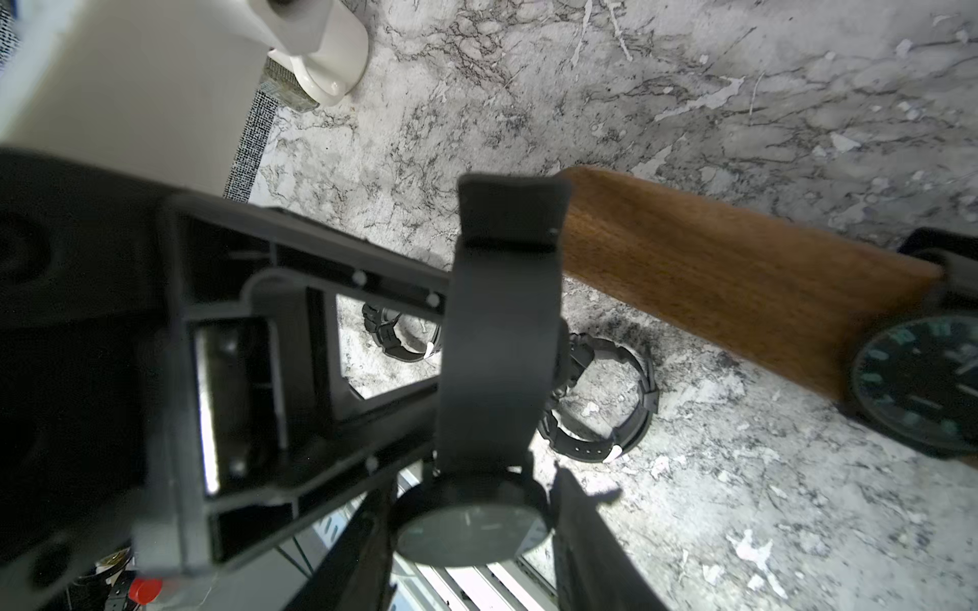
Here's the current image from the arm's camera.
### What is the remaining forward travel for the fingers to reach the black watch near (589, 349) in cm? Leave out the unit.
10.5

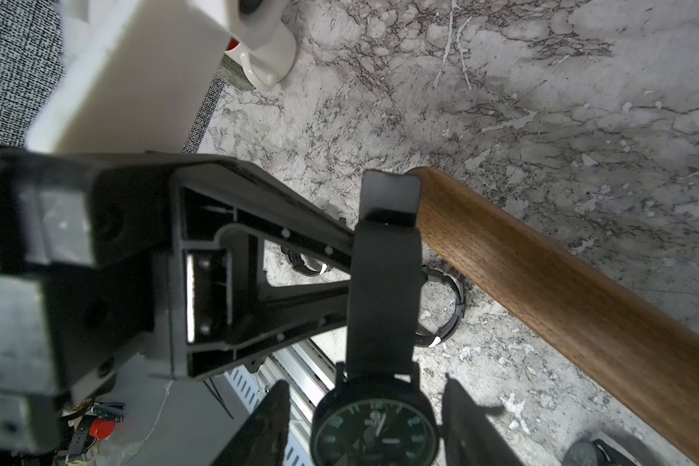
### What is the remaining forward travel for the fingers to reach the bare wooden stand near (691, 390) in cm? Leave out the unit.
3.1

